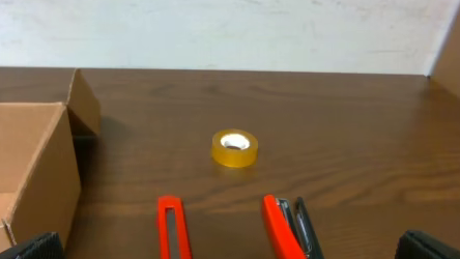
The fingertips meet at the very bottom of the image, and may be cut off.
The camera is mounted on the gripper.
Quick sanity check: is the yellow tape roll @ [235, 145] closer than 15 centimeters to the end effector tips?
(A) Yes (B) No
(B)
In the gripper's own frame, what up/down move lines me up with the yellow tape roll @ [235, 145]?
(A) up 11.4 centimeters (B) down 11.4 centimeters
(B)
